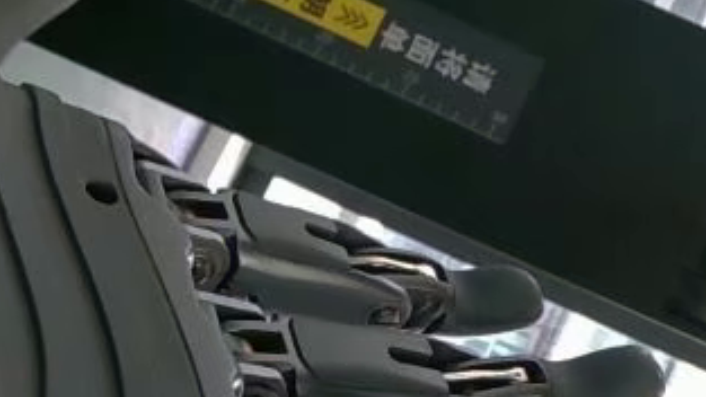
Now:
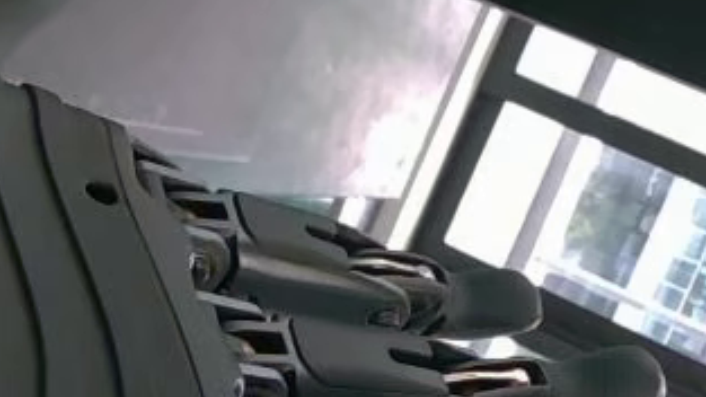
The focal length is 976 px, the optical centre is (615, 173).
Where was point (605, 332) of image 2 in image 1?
out of view
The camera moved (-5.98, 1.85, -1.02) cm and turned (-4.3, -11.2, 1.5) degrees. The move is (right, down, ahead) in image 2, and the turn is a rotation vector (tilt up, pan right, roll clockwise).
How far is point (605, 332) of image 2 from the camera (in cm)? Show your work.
In image 1: out of view, so can't triangulate
Depth by eye ≈ 213.1 cm
